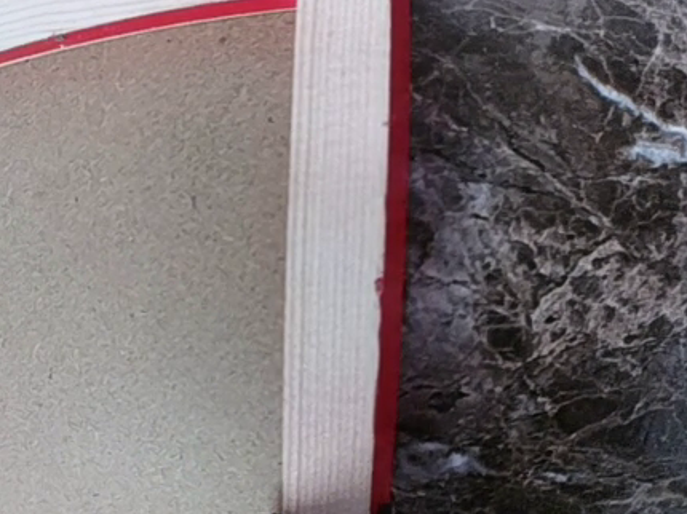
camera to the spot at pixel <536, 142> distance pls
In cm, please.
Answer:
The range from the camera to the spot at pixel <536, 142> is 9.3 cm.
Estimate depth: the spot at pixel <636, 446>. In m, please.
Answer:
The spot at pixel <636, 446> has a depth from the camera of 0.090 m.
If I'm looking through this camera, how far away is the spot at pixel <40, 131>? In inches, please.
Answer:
The spot at pixel <40, 131> lies at roughly 4.6 in from the camera.
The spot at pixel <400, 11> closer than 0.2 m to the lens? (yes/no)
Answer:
Yes.
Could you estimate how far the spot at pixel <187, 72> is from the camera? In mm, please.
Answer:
From the viewpoint of this photo, the spot at pixel <187, 72> is 106 mm away.
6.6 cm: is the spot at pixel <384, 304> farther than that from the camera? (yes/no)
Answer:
Yes.
